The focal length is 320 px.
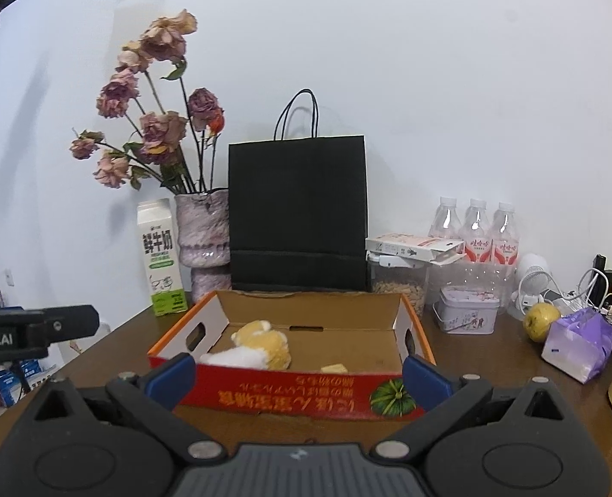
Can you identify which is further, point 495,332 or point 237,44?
point 237,44

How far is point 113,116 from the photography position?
52.2 centimetres

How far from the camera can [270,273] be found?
1.930 ft

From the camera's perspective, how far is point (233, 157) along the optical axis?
56.4 centimetres

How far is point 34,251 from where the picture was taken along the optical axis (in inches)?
36.93

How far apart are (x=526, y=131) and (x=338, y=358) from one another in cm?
58.4

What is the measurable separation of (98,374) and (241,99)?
0.605 m

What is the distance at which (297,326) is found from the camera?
550 mm

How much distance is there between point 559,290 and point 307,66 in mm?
692

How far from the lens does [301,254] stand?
0.566m

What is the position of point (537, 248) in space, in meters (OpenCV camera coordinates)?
(0.500, -0.013, 0.557)

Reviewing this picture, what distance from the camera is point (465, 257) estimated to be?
55.4 cm

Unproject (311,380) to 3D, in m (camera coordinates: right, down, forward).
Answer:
(0.006, 0.134, 0.306)

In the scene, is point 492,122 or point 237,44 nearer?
point 492,122

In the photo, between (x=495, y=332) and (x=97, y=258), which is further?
(x=97, y=258)

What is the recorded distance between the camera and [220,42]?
24.21 inches

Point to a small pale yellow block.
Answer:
(333, 368)

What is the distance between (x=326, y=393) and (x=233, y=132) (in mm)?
570
